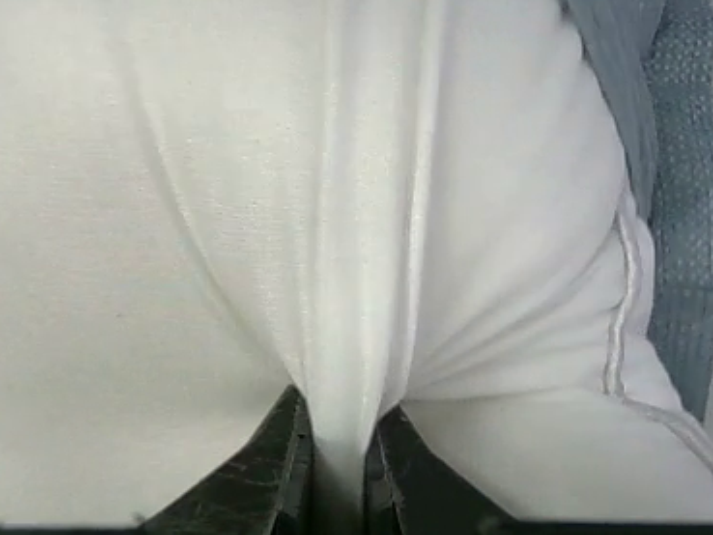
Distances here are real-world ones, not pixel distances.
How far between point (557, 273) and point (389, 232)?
0.121 ft

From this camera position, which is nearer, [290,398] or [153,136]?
[290,398]

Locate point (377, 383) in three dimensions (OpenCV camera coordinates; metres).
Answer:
(0.004, 0.022, 0.143)

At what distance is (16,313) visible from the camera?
210 millimetres

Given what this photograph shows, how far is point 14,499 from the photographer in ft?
0.71

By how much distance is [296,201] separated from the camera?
0.18m

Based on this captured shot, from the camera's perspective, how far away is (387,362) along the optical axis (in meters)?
0.14

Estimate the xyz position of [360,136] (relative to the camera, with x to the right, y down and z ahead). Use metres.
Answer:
(0.001, -0.030, 0.175)

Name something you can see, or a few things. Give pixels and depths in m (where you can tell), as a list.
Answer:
- pillow (114, 184): 0.207 m
- pillowcase (655, 29)

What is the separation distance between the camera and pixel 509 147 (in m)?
0.17

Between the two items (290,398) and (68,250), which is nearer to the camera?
(290,398)

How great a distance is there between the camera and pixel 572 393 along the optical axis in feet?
0.52

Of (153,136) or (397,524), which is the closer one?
(397,524)

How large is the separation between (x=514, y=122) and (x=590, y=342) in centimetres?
5.2

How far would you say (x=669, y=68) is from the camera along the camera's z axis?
0.25 m

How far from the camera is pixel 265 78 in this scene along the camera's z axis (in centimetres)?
19.5

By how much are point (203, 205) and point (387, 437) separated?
0.10 metres

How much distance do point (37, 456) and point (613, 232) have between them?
165 mm
